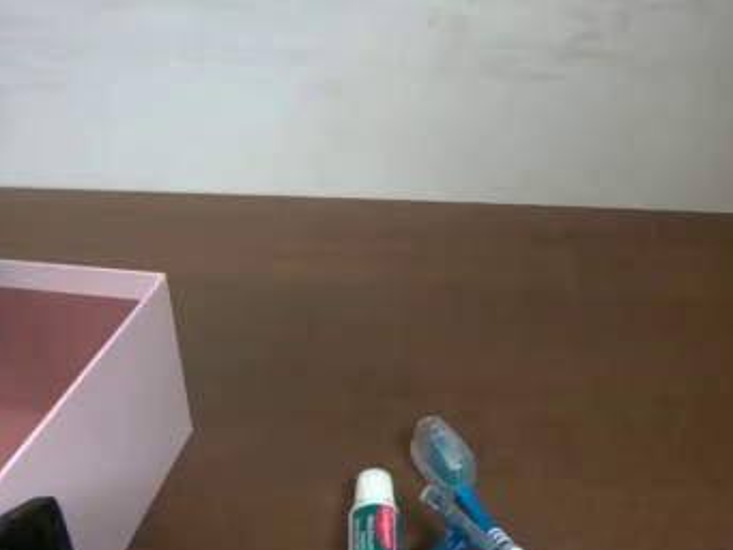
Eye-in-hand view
> The surface at 684,241: less than 80 centimetres from camera?
Yes
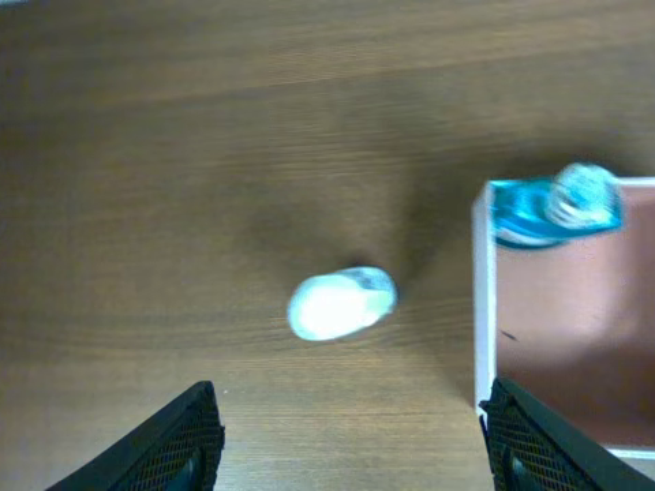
> The surface at 500,168: less than 20 centimetres from camera?
No
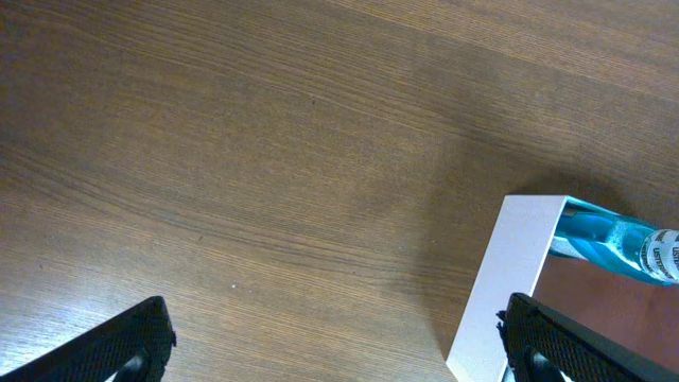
> The surface at 266,158: less than 60 centimetres from camera?
Yes
